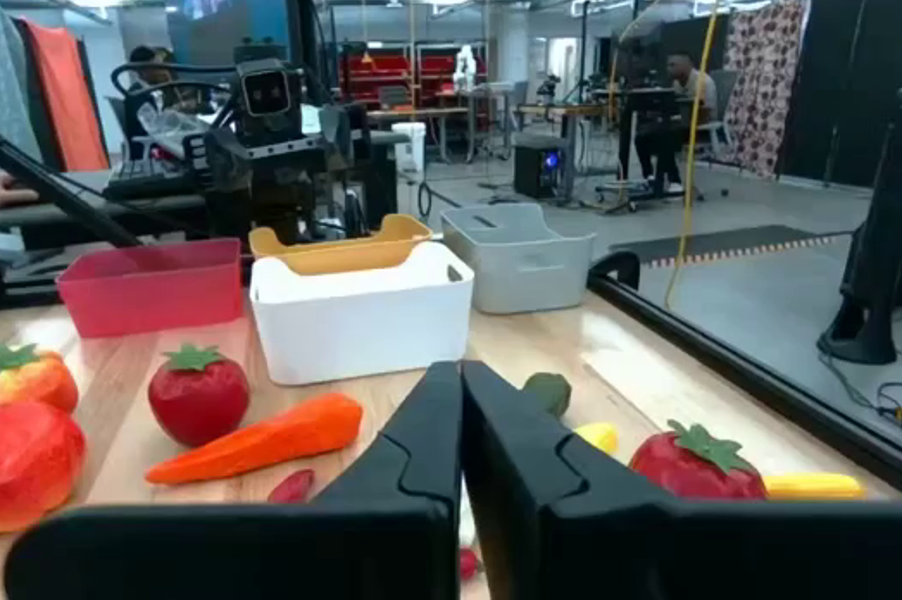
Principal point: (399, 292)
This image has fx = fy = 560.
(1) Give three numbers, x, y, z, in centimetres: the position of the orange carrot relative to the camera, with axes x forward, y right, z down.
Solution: (38.1, -6.0, 9.2)
